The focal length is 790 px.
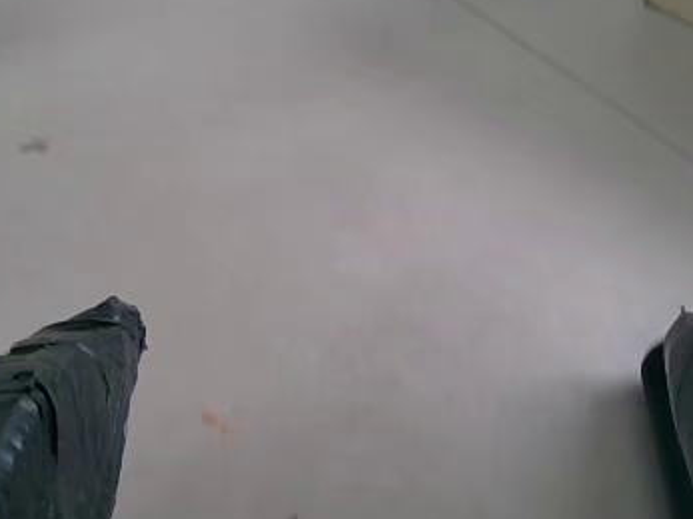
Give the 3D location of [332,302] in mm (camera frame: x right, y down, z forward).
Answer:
(-4, 12, 223)

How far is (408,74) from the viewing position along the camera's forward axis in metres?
0.294

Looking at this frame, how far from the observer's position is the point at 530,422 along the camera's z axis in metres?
0.207

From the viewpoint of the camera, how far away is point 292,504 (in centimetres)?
18.2

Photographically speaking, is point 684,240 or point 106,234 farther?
point 684,240

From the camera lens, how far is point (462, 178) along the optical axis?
0.263 m

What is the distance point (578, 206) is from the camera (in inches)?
10.29

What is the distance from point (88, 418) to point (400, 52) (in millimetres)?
245

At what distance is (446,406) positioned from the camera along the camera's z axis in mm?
207

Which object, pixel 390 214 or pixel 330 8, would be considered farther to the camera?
pixel 330 8

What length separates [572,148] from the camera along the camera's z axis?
0.280 m

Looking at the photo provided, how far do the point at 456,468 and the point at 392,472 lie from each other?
0.054ft

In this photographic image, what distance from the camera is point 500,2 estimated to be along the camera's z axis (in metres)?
0.333

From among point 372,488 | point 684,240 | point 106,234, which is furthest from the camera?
point 684,240

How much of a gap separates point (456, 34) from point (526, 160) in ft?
0.235

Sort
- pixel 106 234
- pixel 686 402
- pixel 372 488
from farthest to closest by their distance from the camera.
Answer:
pixel 106 234 → pixel 372 488 → pixel 686 402

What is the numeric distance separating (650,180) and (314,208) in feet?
0.389

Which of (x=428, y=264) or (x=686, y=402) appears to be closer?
(x=686, y=402)

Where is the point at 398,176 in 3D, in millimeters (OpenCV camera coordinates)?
(17, -27, 259)

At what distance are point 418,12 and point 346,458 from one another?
0.648ft

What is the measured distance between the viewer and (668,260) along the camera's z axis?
251 millimetres

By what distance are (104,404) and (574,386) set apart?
158 millimetres

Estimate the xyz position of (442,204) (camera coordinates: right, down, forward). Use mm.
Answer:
(31, -17, 254)
